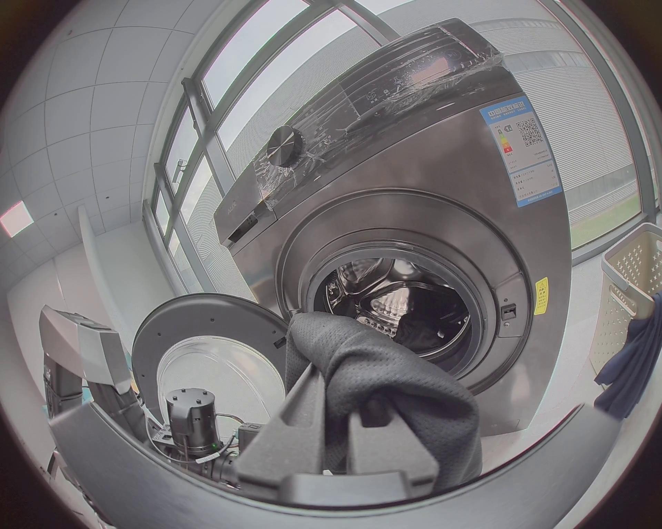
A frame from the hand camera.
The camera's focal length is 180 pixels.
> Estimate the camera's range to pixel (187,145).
about 139.0 cm
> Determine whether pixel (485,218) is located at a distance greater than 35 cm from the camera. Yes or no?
no
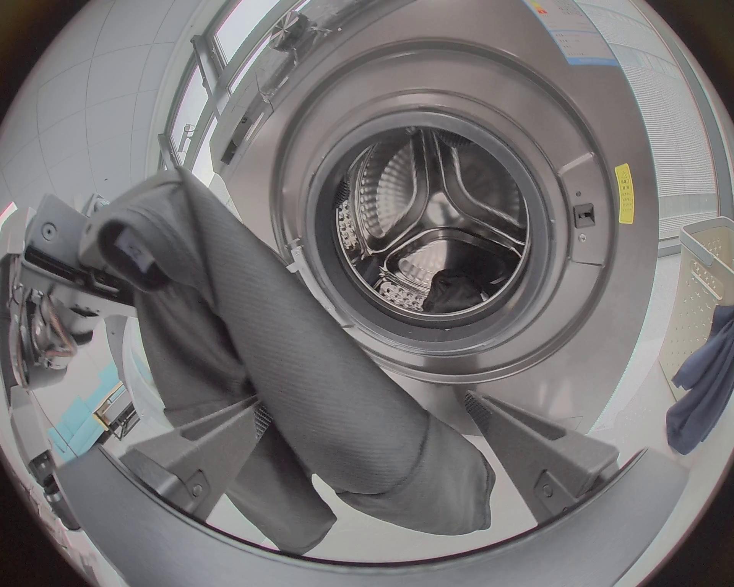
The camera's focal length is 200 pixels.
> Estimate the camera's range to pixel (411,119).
about 14.7 cm
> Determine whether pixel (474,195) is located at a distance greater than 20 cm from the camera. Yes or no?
yes
